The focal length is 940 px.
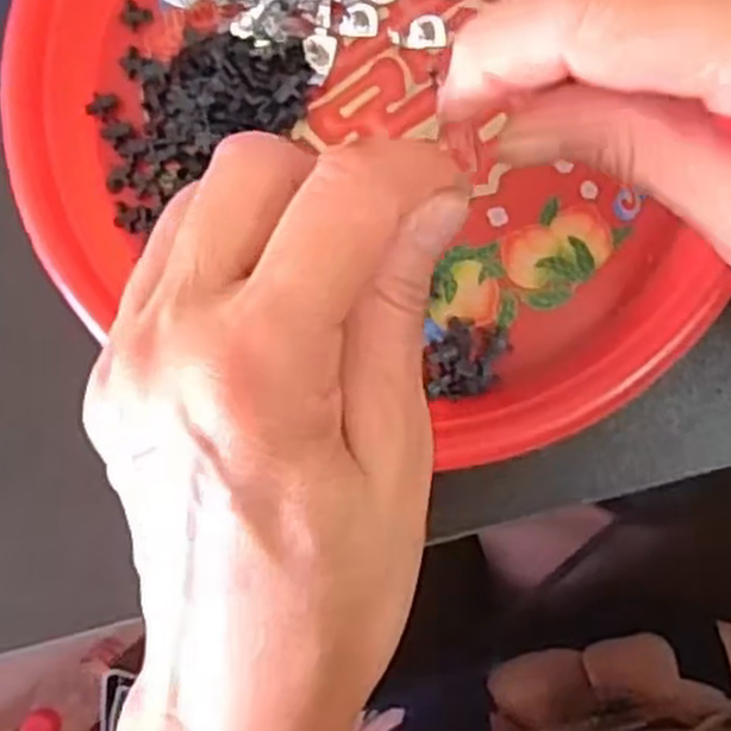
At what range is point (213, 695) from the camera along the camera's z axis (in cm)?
19.9

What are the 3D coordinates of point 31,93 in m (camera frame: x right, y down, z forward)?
(-0.105, -0.088, 0.298)

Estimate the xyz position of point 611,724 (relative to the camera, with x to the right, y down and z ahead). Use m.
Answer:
(0.090, 0.126, 0.351)

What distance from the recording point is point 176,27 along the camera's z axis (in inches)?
12.44

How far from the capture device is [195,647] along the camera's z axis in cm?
19.9

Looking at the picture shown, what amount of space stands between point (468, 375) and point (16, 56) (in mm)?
175

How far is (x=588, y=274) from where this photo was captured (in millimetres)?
299

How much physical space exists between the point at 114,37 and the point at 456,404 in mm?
170

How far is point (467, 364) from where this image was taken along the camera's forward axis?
0.986ft

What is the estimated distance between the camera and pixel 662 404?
0.305m

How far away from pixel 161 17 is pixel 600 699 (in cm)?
30.0

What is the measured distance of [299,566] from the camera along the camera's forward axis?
184 millimetres

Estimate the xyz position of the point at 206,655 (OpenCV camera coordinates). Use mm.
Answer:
(-30, 55, 197)

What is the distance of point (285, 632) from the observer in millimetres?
189

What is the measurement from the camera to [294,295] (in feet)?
0.575
